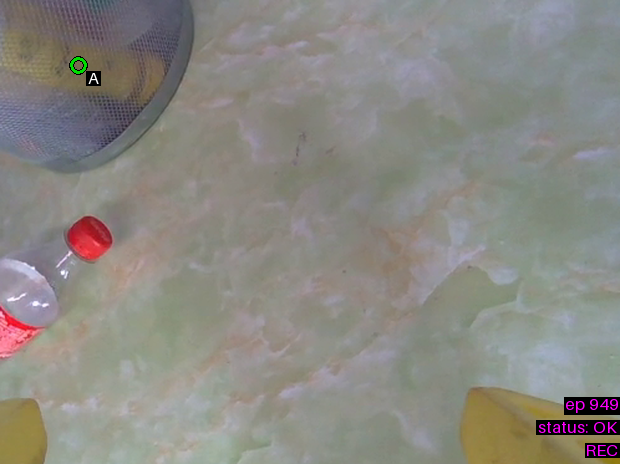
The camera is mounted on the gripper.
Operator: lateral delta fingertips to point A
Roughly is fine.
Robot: My estimate is 11 cm left.
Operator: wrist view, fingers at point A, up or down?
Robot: Up, in the camera frame.
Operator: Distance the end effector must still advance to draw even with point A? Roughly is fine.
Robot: 28 cm ahead.
